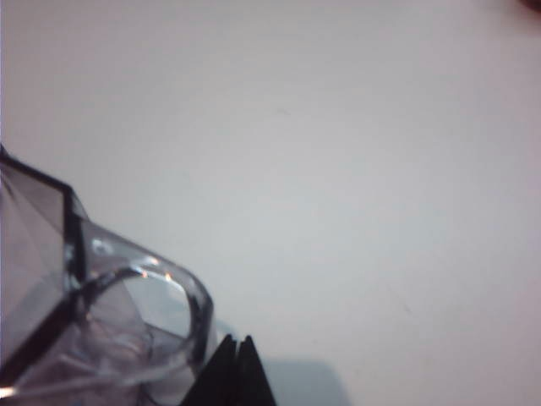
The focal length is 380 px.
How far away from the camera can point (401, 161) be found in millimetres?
242

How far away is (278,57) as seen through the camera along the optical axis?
30.6 cm

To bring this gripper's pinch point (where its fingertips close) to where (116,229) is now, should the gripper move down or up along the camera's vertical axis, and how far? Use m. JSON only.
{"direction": "up", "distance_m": 0.022}

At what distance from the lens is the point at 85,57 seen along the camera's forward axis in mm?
302

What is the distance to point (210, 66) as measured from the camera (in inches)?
11.71

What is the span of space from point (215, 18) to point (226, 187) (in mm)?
189

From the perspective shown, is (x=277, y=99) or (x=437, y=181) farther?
(x=277, y=99)

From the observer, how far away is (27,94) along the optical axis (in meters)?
0.275

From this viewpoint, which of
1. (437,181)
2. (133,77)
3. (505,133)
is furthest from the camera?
(133,77)

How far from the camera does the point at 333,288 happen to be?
193mm

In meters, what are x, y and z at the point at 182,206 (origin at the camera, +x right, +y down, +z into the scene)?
(-0.053, 0.003, 0.220)

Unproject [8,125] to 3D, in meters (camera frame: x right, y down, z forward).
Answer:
(-0.178, -0.051, 0.256)

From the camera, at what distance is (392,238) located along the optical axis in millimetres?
210

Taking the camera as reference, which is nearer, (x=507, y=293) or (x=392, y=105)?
(x=507, y=293)

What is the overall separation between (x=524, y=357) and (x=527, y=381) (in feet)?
0.035

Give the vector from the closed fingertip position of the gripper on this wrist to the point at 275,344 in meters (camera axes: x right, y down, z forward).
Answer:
(0.009, 0.028, 0.080)

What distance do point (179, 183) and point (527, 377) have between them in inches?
7.87

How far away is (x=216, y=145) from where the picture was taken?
0.249m

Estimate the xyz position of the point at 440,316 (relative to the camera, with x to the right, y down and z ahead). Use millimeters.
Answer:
(79, 55, 185)

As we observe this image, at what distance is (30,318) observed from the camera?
0.585 ft

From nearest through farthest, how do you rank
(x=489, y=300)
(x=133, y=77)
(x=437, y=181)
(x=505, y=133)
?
(x=489, y=300) < (x=437, y=181) < (x=505, y=133) < (x=133, y=77)

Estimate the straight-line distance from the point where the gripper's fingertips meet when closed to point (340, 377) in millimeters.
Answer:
91

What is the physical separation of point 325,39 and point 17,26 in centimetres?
26.3

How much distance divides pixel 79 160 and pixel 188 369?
0.488ft

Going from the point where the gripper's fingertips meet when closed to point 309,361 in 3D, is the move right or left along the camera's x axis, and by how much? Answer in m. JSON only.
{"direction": "right", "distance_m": 0.024}

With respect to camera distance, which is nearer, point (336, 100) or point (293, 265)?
point (293, 265)

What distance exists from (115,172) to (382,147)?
16.8cm
